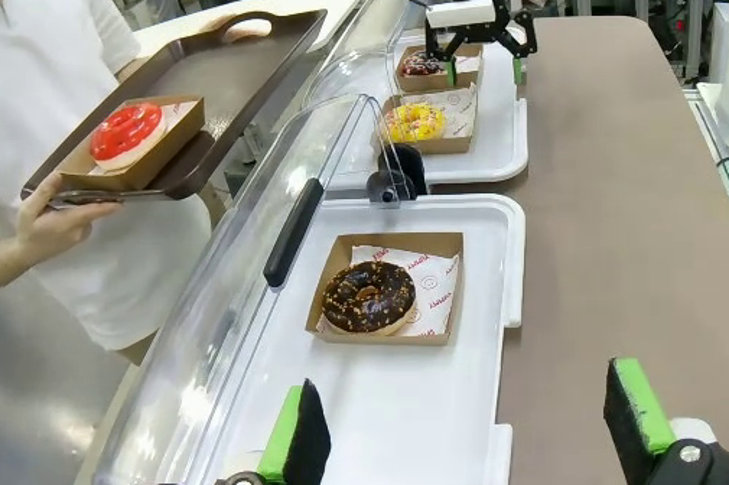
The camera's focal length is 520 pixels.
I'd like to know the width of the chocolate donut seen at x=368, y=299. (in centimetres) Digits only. 9.1
